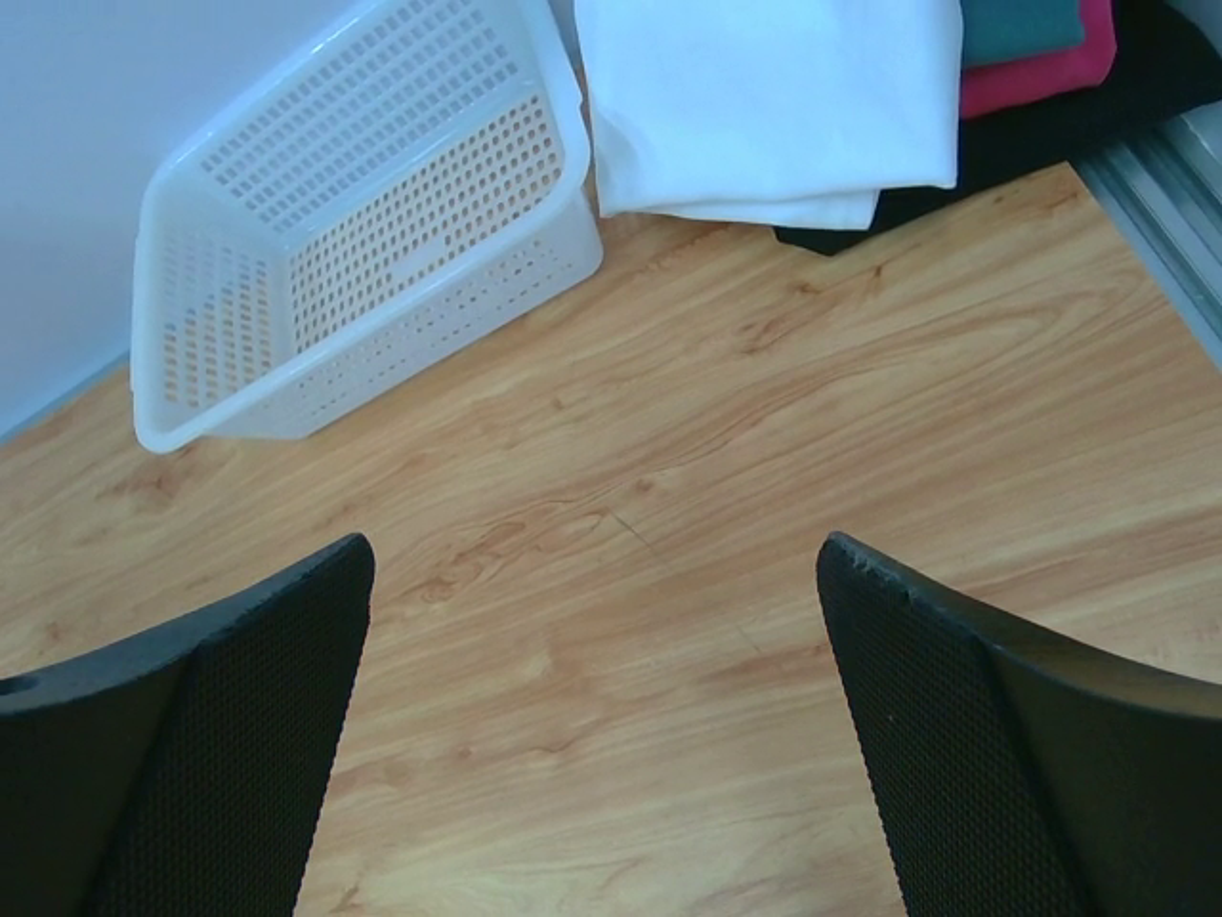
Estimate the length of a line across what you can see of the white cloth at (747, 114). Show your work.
Physical size ≈ 18.0 cm
Endpoints: (592, 114), (957, 114)
Apparent size = 957 − 592 = 365 px
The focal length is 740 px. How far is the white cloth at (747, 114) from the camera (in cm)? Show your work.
Distance from the camera = focal length × physical size / apparent size = 740 × 18.0 / 365 = 36.5 cm
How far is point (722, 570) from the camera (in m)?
0.381
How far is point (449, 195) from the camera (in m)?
0.557
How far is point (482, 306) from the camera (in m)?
0.451
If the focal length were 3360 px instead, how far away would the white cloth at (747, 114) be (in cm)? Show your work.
Distance from the camera = focal length × physical size / apparent size = 3360 × 18.0 / 365 = 165.7 cm
